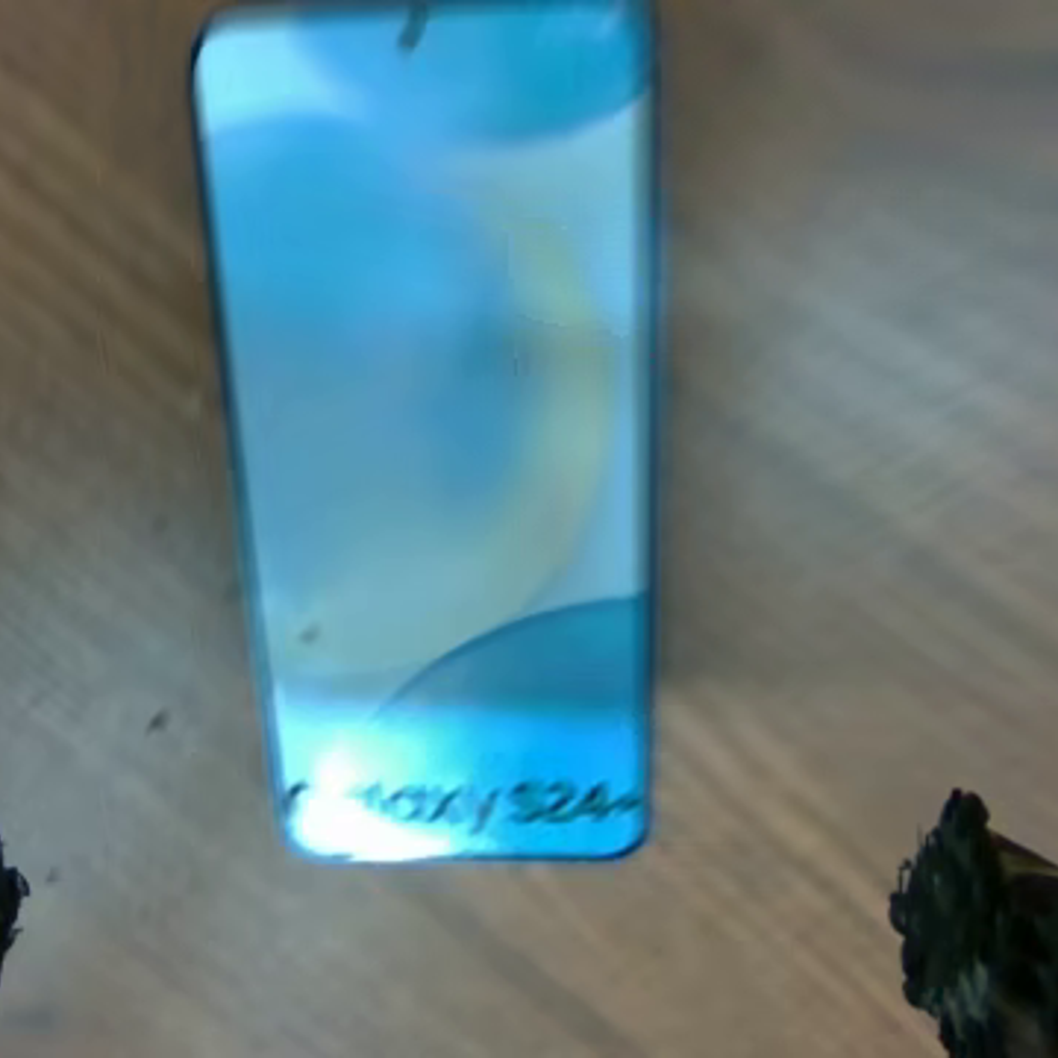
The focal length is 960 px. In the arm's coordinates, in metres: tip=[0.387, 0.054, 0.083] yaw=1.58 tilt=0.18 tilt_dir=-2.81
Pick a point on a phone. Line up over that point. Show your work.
Phone: pixel (430, 130)
Where the gripper would land: (496, 587)
Offset right in the image ~ -0.012 m
Offset up in the image ~ 0.077 m
Image right, in the arm's axes = (cos(yaw), sin(yaw)) = (cos(1.58), sin(1.58)) = (-0.009, 1.000)
Image up, in the arm's axes = (-sin(yaw), cos(yaw)) = (-1.000, -0.009)
Move = offset right * image right + offset up * image up = -0.012 * (-0.009, 1.000) + 0.077 * (-1.000, -0.009) = (-0.077, -0.013) m
Goal = tip + move = (0.387, 0.054) + (-0.077, -0.013) = (0.310, 0.041) m
Distance to move = sqrt((-0.077)**2 + (-0.013)**2) = 0.078 m
Lined up to begin with (within 0.02 m)? 0.078 >= 0.02, so no
